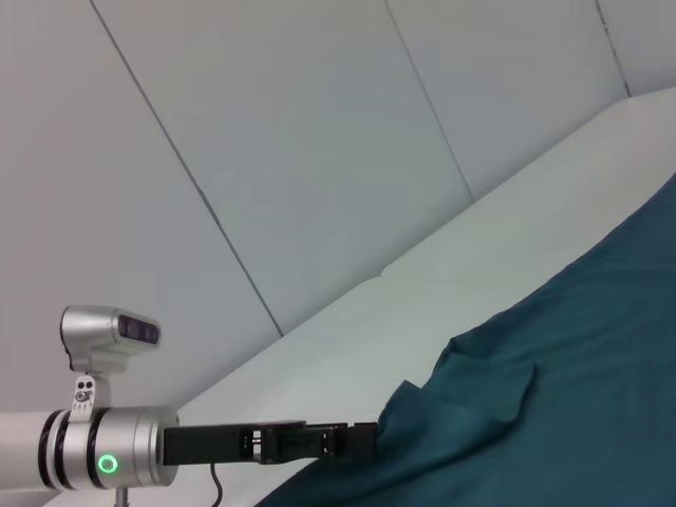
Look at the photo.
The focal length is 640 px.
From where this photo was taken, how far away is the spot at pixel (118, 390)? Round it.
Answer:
32 in.
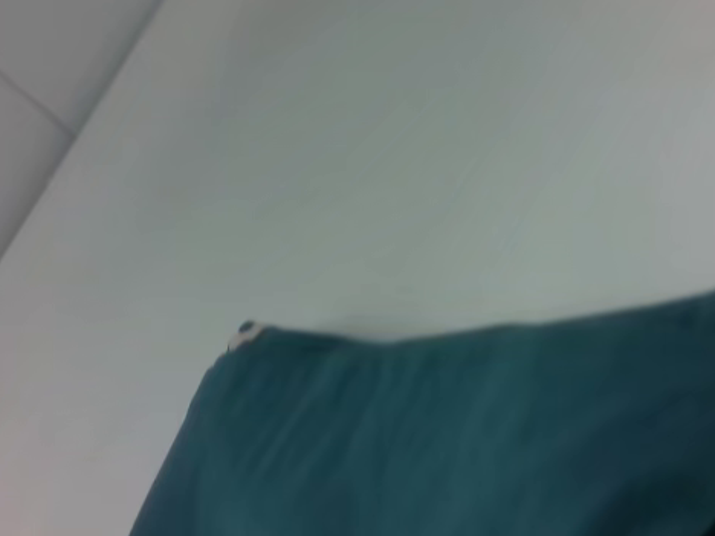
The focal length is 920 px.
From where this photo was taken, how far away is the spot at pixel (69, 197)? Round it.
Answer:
33 in.
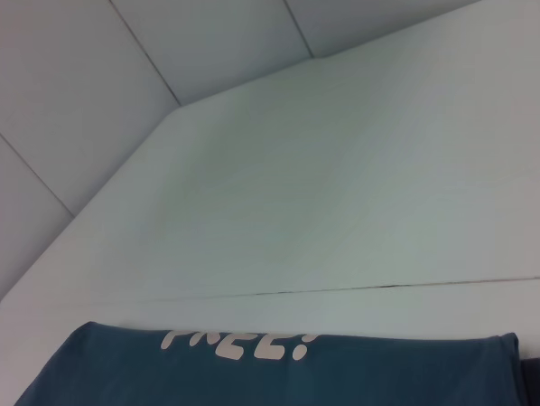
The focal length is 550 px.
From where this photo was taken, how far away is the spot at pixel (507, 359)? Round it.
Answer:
13 in.
